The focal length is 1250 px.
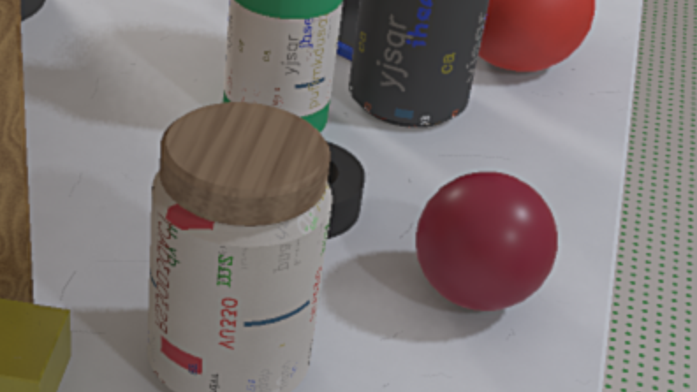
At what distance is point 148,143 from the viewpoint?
23.50 inches

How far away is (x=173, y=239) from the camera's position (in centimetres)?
41.6

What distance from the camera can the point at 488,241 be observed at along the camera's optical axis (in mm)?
487

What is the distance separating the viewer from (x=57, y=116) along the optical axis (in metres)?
0.607

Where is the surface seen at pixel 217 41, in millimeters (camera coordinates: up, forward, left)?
(86, 687, 73)

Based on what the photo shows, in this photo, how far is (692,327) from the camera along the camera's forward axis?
170.5 centimetres

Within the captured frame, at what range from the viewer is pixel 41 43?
66.5 centimetres

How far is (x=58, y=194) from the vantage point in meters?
0.555

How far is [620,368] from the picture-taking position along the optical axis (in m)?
1.621

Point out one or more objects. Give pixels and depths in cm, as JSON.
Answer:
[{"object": "bottle", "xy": [286, 9], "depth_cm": 56.8}, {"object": "jar", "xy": [236, 254], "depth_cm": 40.9}, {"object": "block", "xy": [14, 364], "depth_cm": 42.8}]
